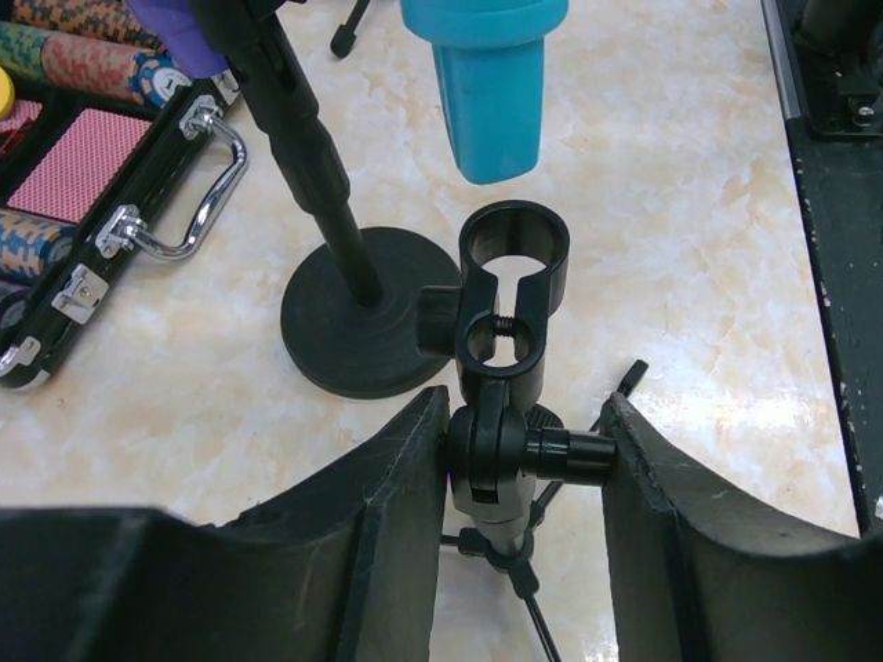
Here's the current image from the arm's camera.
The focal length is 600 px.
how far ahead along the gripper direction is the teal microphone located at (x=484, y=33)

1.0 inches forward.

